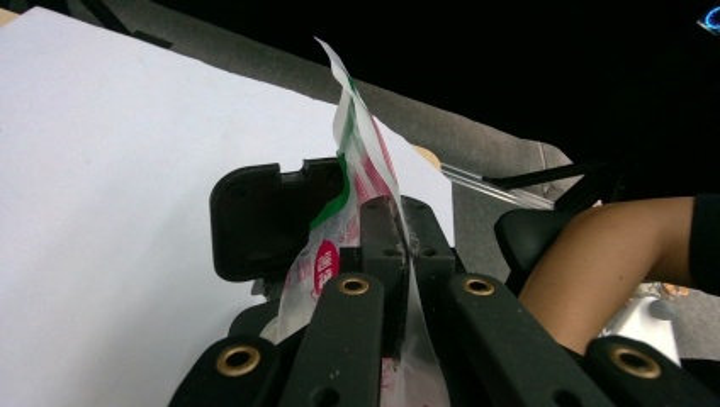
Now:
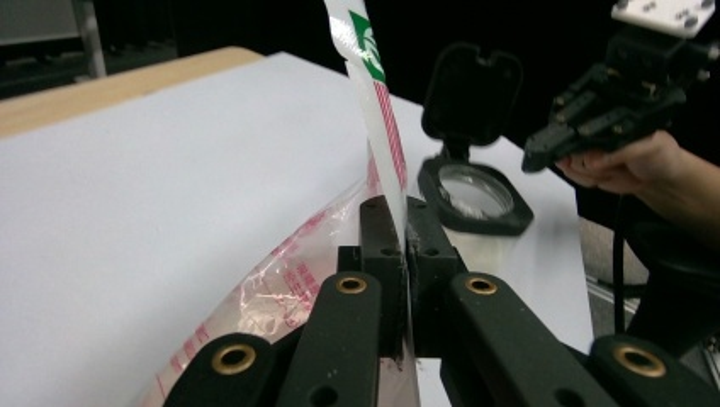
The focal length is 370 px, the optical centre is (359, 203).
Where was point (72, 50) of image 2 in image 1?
out of view
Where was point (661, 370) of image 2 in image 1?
on the gripper
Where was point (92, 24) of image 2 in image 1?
out of view
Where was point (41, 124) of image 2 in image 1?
out of view
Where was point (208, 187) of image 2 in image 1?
out of view
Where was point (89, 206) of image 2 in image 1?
out of view
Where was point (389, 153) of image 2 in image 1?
moved
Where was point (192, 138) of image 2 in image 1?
out of view
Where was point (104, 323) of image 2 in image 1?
out of view
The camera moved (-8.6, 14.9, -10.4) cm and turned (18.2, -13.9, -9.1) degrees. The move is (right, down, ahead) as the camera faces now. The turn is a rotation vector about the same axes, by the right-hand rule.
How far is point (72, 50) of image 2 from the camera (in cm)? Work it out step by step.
Same point in image 1: out of view, so can't triangulate
Estimated depth ≈ 180.7 cm
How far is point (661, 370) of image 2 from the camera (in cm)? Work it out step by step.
Same point in image 1: it moves with the camera, so can't triangulate
Estimated depth ≈ 5.3 cm
